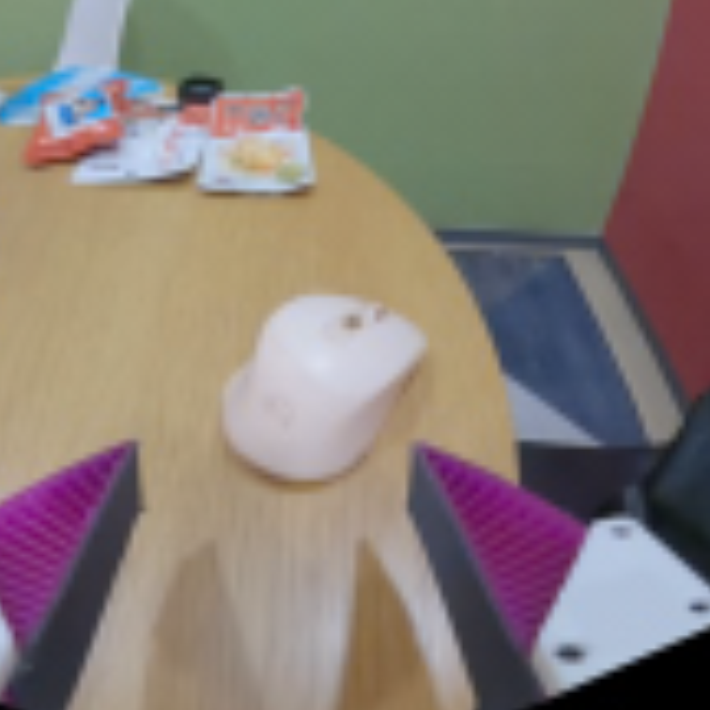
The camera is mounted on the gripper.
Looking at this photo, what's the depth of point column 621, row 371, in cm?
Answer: 137.8 cm
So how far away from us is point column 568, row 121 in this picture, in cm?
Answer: 135.1 cm
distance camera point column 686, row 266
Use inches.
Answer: 49.2 in
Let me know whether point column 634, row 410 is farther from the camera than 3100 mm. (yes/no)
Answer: no
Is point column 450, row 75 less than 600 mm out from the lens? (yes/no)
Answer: no
